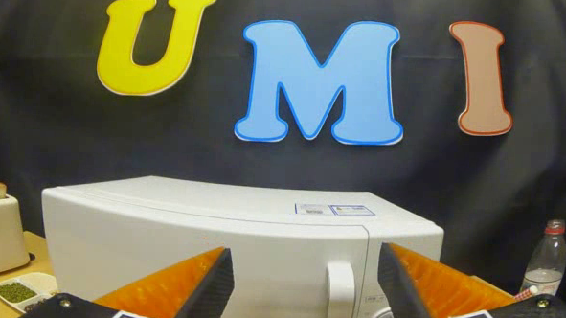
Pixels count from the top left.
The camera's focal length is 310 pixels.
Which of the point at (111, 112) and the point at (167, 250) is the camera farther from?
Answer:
The point at (111, 112).
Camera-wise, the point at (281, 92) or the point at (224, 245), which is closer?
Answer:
The point at (224, 245).
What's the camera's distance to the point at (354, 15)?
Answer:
~60.3cm.
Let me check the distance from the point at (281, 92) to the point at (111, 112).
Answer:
~39.2cm.
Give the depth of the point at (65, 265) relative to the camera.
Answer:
~24.8cm.
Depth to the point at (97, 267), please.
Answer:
~24.5cm.
